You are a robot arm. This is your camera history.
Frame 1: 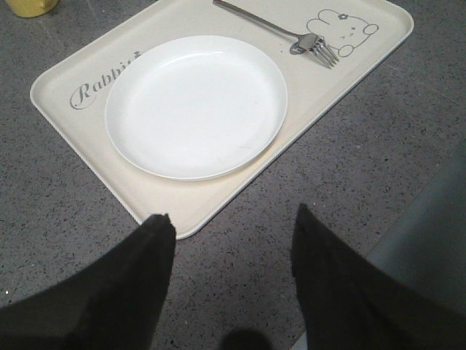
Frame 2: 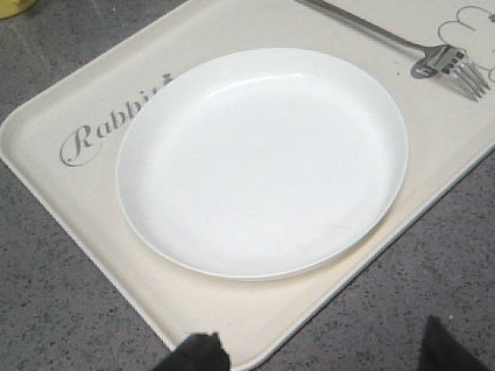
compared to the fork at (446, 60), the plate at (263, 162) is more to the left in this shot.
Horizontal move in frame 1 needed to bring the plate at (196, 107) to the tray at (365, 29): right.
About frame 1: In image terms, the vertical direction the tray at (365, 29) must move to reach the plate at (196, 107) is down.
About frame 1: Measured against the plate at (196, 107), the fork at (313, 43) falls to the right in the image.
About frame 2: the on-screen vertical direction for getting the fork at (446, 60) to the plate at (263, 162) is down
